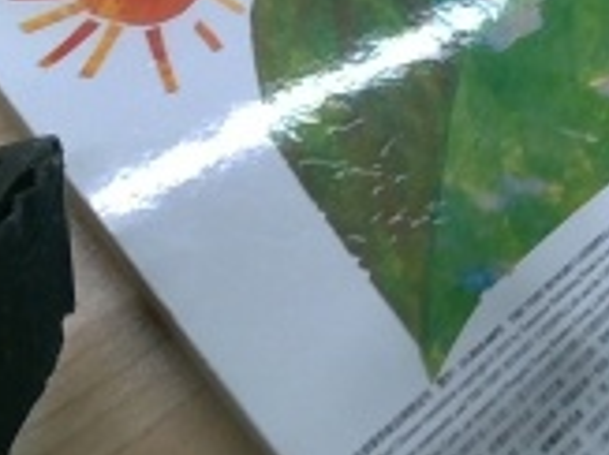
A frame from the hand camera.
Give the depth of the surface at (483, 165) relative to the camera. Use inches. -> 4.4in
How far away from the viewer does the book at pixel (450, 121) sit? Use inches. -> 4.6in
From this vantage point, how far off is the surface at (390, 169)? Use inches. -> 4.3in
